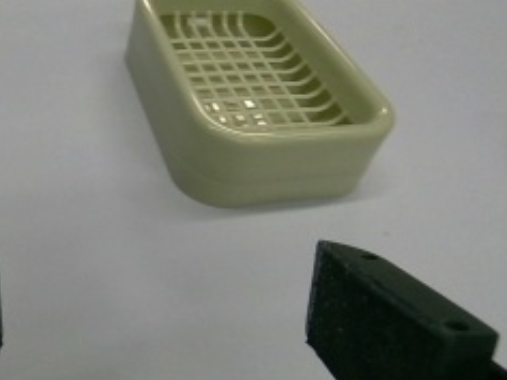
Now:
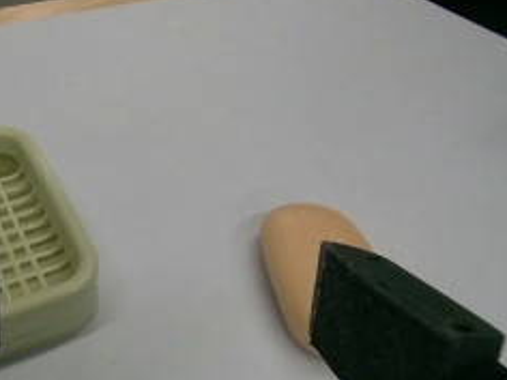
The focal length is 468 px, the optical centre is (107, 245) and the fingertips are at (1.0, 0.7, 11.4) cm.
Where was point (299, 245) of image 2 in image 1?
out of view
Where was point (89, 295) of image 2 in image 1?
[367, 150]
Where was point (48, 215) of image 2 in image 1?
[316, 75]
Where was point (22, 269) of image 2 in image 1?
[289, 116]
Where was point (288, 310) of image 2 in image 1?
out of view
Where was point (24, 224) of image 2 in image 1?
[286, 80]
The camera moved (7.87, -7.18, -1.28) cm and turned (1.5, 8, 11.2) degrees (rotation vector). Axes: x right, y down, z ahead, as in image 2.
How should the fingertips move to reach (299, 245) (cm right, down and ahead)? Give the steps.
Match in image 1: out of view, so can't triangulate
Depth ≈ 23.2 cm
Right of the camera = (x − centre x) × depth / focal length = (299 − 107) × 23.2 / 468 = 9.5 cm
Down from the camera = (y − centre y) × depth / focal length = (245 − 245) × 23.2 / 468 = 0.0 cm
From the fingertips = (right, down, depth) − fingertips = (9.5, 0.0, 23.2) − (1.0, 0.7, 11.4) = (8.5, -0.7, 11.8) cm
Would the fingertips close on that exact spot? no
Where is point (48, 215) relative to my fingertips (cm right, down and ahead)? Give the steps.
Match in image 1: (316, 75)
Lens distortion: small
With the camera's turn undone = (316, 75) rotated by (-1.5, -8, -11.2) degrees = (208, 67)
Disparity in x = 208 − 48 = 160 px
Pixels from centre = 208 − 107 = 101 px
Depth = (focal length × move right − pixels from centre × move ahead) / disparity = (468 × 7.87 − 101 × (-1.28)) / 160 = (3683.16 − (-129.28)) / 160 = 3812.44 / 160 = 23.8 cm
Right of the camera = (x − centre x) × depth / focal length = (48 − 107) × 23.8 / 468 = -3.0 cm
Down from the camera = (y − centre y) × depth / focal length = (215 − 245) × 23.8 / 468 = -1.5 cm
From the fingertips = (right, down, depth) − fingertips = (-3.0, -1.5, 23.8) − (1.0, 0.7, 11.4) = (-4.0, -2.2, 12.4) cm
Would the fingertips close on that exact spot? no
